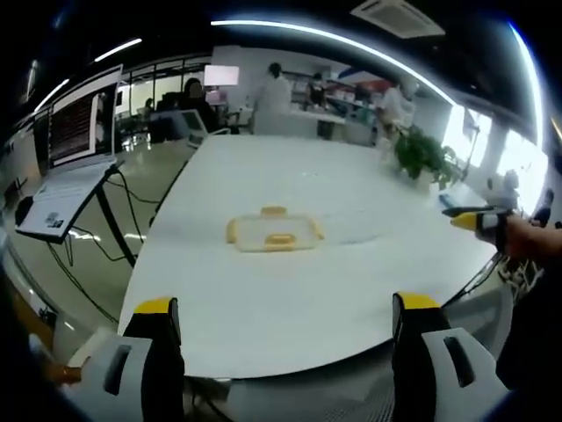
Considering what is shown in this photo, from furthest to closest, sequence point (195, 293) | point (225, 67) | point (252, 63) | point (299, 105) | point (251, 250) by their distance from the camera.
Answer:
point (299, 105) → point (252, 63) → point (225, 67) → point (251, 250) → point (195, 293)

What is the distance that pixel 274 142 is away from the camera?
1010 mm

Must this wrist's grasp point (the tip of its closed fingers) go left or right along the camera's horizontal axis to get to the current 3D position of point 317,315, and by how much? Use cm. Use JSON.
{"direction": "right", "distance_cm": 5.2}

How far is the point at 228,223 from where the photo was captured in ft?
1.33

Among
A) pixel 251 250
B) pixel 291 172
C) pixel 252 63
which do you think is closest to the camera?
pixel 251 250

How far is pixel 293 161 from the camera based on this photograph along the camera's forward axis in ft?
2.57

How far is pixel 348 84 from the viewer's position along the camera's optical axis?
4315mm

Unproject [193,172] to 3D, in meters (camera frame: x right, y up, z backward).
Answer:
(-0.330, 0.137, -0.597)

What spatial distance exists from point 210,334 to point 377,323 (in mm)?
263

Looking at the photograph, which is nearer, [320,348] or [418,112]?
[320,348]

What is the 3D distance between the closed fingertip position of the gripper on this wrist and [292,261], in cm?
22.5

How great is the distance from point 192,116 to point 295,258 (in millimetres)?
2028

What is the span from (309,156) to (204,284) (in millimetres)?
744

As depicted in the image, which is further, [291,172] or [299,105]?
[299,105]

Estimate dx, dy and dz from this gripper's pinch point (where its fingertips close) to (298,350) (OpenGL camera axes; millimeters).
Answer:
(19, -144, -83)

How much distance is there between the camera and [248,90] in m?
4.03

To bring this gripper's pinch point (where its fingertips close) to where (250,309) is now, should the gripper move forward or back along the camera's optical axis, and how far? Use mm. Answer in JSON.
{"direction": "forward", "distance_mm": 130}

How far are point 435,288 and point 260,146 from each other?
0.93 m

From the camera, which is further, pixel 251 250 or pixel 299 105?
pixel 299 105

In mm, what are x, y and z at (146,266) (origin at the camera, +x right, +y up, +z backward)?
(-268, -106, -271)

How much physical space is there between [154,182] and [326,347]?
8.982ft

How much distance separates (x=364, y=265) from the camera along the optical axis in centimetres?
35.2

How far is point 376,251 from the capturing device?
0.39 metres

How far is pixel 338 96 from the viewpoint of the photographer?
14.790 ft

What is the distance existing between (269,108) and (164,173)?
1780 mm

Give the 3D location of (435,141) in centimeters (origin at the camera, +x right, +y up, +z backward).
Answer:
(77.8, 36.4, -68.1)

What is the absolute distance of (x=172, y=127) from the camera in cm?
318.2
